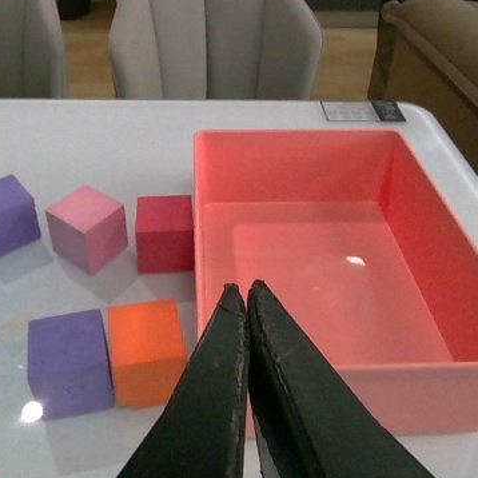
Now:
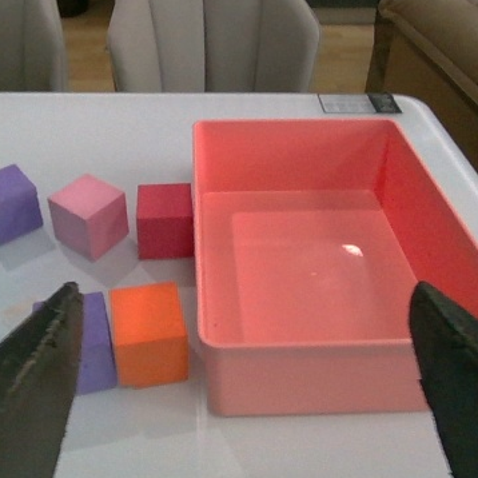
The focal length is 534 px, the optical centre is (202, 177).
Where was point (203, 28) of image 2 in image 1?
[205, 33]
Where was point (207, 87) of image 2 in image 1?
[209, 93]
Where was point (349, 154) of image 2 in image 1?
[352, 165]
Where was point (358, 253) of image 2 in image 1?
[362, 266]
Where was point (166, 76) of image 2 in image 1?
[167, 82]
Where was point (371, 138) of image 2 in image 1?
[376, 148]
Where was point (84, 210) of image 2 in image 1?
[83, 223]
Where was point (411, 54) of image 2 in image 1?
[415, 59]
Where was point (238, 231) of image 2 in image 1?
[239, 244]
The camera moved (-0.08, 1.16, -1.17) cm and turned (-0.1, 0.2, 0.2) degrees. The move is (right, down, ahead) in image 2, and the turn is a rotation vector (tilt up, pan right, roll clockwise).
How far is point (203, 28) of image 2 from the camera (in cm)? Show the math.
Same point in image 1: (205, 33)
Lens distortion: small
Without the rotation = (205, 33) rotated by (0.1, -0.2, -0.2) degrees = (203, 32)
Disparity in y = 32 - 28 = 4 px, too small to triangulate
Depth ≈ 119.7 cm
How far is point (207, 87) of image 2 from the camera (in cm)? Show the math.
Same point in image 1: (209, 93)
Lens distortion: small
Without the rotation = (209, 93) rotated by (0.1, -0.2, -0.2) degrees = (207, 92)
Disparity in y = 92 - 87 = 5 px, too small to triangulate
Depth ≈ 125.0 cm
